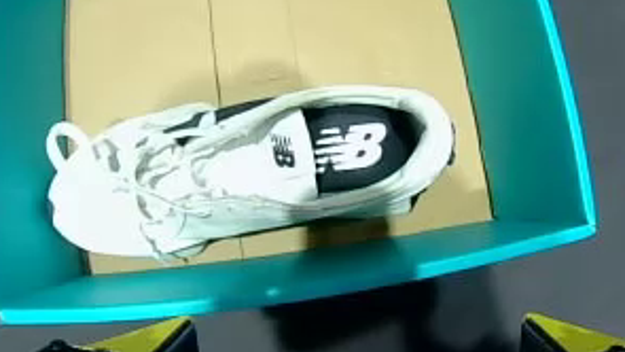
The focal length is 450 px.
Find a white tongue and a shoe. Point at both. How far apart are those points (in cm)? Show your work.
White tongue: pixel (272, 168), depth ≈ 25.9 cm
Shoe: pixel (168, 183), depth ≈ 26.3 cm
Gap across the image ≈ 6.9 cm
Depth gap = 26.3 − 25.9 = 0.4 cm
Straight-line distance = √(gap across the image² + depth gap²) = √(6.9² + 0.4²) = 6.9 cm
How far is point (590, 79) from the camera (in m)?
0.40
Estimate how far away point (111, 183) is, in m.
0.26
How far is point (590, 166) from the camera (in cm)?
39.4
